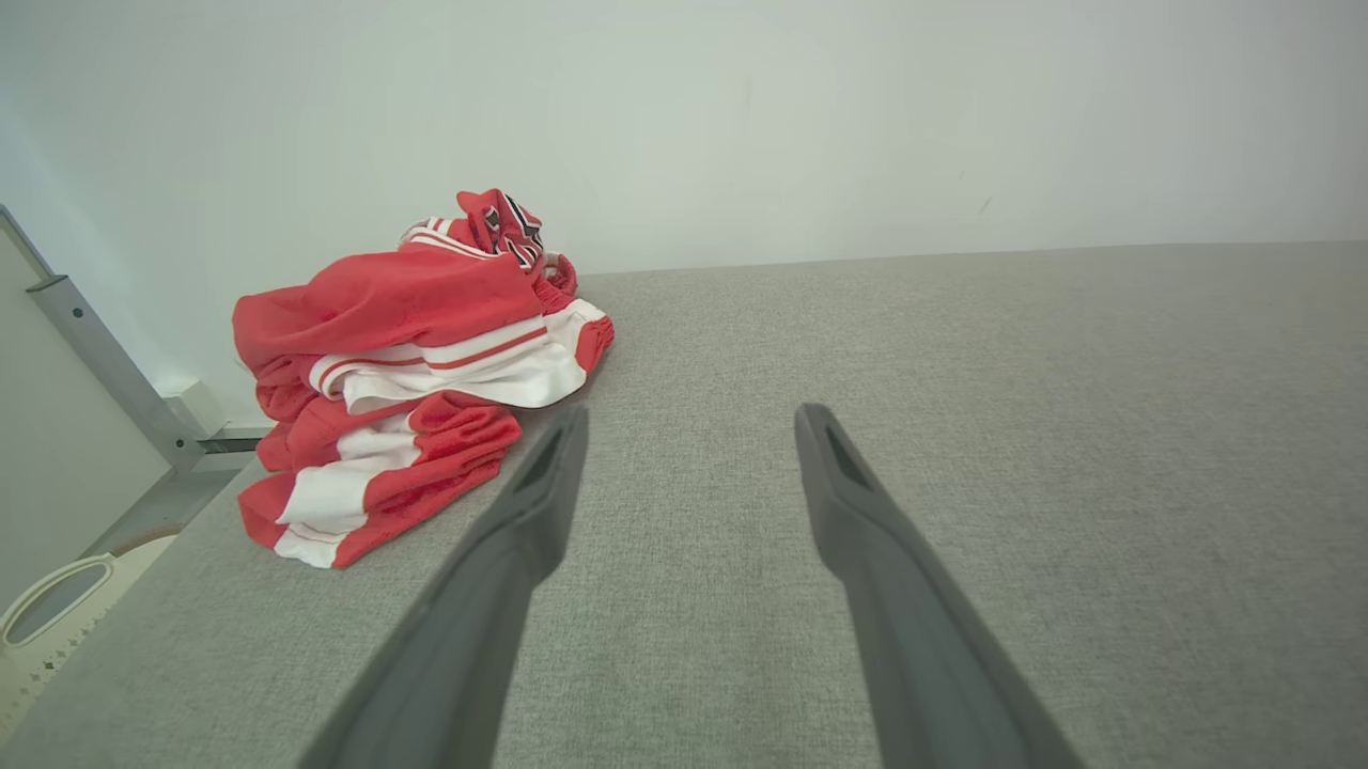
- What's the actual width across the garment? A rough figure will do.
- approximately 14 centimetres
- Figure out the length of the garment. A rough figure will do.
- approximately 25 centimetres
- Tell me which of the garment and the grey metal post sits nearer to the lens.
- the garment
